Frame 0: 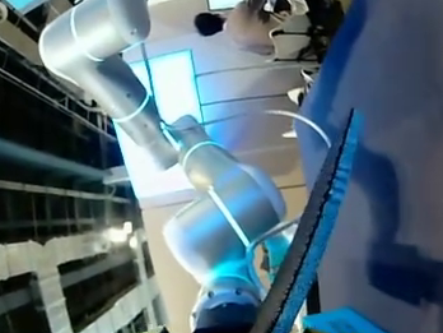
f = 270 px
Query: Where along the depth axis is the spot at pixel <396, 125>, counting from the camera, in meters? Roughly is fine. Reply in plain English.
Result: I'd estimate 0.4 m.
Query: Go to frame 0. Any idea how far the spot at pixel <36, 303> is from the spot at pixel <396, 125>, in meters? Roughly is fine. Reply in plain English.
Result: About 4.9 m apart.
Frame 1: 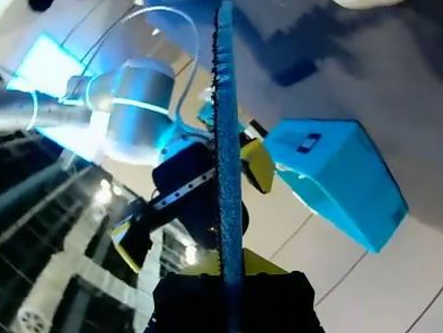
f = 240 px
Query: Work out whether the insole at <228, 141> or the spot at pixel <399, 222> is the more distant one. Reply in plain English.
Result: My answer is the spot at pixel <399, 222>.
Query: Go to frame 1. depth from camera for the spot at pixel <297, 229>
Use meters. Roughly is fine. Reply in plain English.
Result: It's 2.4 m away.
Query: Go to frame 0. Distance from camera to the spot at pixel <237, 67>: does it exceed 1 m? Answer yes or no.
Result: yes
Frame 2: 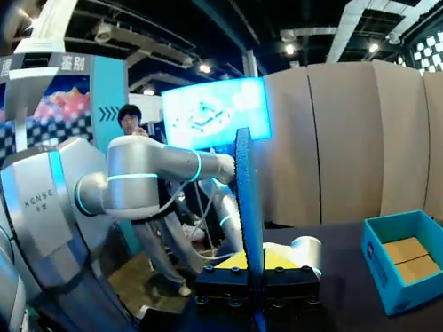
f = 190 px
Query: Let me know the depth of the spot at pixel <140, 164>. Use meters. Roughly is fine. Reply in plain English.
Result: Maybe 0.4 m.
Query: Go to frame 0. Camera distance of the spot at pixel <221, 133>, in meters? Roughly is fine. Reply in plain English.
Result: 2.2 m or so.
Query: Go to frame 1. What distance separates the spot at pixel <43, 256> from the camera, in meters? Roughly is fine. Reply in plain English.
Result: 3.3 m from the camera.
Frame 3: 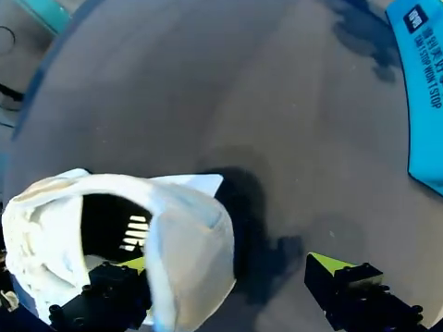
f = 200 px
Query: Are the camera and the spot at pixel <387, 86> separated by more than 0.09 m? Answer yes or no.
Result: yes
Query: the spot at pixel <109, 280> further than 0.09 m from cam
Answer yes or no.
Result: no
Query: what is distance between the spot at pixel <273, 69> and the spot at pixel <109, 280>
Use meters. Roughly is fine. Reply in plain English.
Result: The distance is about 0.2 m.
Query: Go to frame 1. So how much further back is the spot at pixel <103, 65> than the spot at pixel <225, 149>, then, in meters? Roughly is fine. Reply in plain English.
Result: By about 1.7 m.
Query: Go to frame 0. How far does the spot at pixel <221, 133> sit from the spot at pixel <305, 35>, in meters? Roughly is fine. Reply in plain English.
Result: Looks like 1.0 m.
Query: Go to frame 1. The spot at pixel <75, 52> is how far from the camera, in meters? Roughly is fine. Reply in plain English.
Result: 1.6 m.
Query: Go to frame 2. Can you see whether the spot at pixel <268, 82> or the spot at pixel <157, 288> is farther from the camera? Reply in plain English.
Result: The spot at pixel <268, 82> is the more distant one.
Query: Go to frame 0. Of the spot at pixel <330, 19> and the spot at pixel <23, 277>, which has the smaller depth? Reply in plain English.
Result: That would be the spot at pixel <330, 19>.
